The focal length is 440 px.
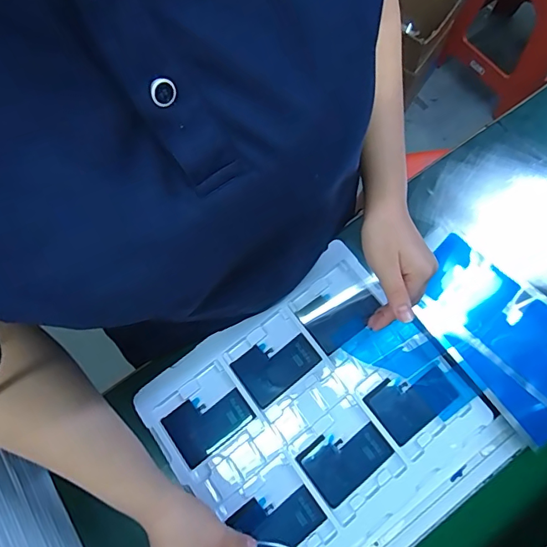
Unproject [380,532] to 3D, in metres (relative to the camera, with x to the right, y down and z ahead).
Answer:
(0.117, 0.278, 0.488)

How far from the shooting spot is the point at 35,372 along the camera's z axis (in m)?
0.386

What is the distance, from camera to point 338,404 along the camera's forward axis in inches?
20.63

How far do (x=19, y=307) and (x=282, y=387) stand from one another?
35.0cm

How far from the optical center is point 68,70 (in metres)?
0.170

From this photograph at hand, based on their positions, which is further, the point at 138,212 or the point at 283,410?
the point at 283,410

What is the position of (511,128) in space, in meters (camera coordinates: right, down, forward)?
(0.345, -0.209, 0.596)

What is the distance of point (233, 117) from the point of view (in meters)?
0.209

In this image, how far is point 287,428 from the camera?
522mm

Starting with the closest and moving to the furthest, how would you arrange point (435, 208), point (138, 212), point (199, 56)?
point (199, 56)
point (138, 212)
point (435, 208)

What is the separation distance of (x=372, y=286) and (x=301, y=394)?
0.516 feet

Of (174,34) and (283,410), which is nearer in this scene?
(174,34)

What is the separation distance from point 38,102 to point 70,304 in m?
0.113

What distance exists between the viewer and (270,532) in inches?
19.53

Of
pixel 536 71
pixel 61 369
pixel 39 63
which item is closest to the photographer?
pixel 39 63

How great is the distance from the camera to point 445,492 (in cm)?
50.0

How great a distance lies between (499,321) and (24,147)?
1.644 ft

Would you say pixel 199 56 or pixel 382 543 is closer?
pixel 199 56

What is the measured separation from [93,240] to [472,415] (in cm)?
45.3

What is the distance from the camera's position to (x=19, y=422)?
0.379 m

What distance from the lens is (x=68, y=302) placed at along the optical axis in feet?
0.813

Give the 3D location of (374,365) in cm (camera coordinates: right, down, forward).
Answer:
(12.2, 10.9, 52.6)

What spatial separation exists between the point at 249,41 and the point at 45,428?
0.349 metres
